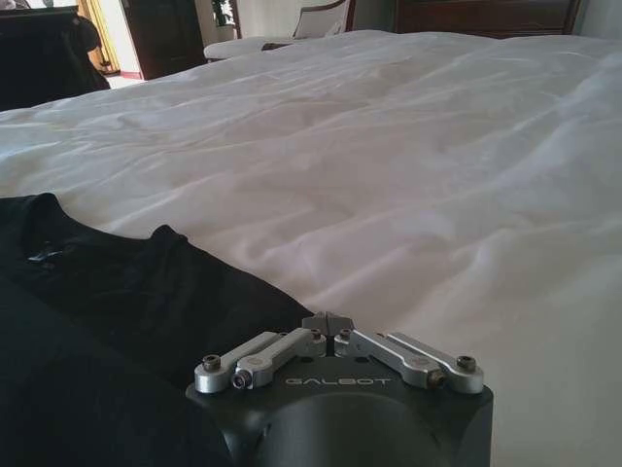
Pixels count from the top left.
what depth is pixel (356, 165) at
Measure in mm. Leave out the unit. 421
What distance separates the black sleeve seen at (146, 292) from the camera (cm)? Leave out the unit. 27.7
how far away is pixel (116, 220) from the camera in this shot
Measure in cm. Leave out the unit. 36.7
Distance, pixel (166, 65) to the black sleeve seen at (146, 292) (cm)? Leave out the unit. 505.4
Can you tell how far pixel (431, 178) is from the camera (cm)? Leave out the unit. 38.7
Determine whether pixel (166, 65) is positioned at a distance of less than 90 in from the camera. nope
